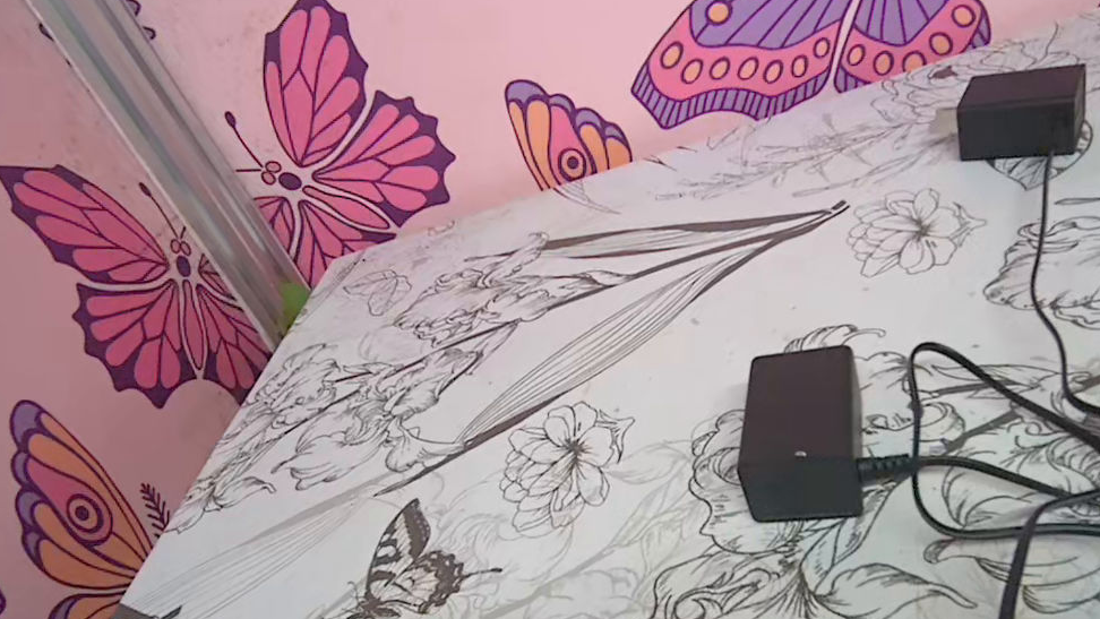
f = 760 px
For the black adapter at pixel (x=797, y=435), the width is 0.035 m.
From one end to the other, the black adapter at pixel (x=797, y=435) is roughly 0.052 m.
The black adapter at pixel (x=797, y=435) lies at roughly 0.230 m from the camera.
